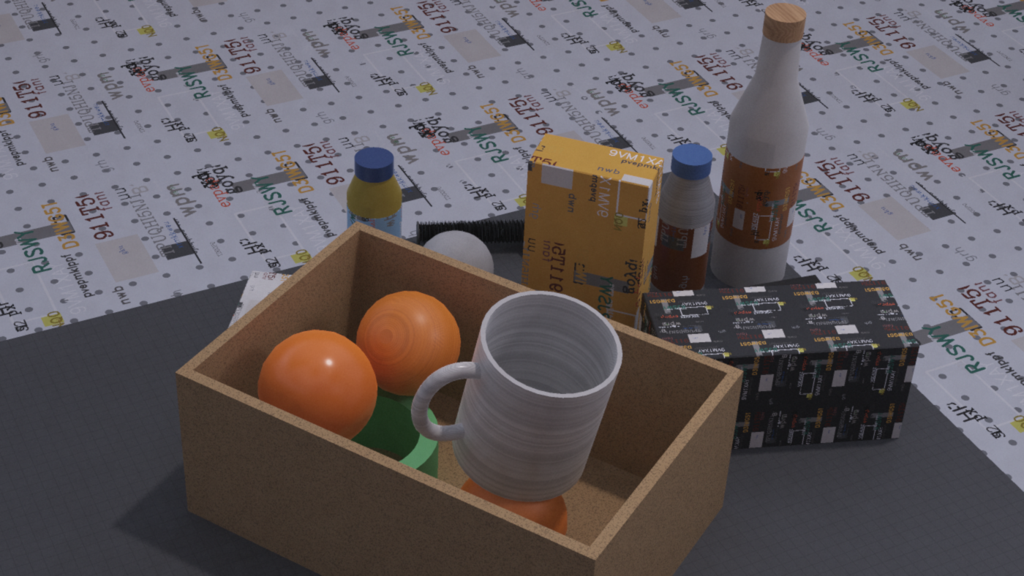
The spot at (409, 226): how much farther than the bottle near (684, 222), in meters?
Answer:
1.3 m
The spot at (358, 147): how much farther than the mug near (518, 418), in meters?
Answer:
1.7 m
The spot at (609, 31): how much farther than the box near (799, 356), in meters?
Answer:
1.9 m
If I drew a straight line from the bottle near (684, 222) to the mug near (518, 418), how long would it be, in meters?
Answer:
0.3 m
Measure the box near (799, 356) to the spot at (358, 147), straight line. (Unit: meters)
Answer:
1.6 m
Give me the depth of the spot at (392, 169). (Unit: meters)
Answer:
1.4 m
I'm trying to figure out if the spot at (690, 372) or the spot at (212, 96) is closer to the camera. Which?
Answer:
The spot at (690, 372)
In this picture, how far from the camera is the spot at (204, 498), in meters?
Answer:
1.2 m
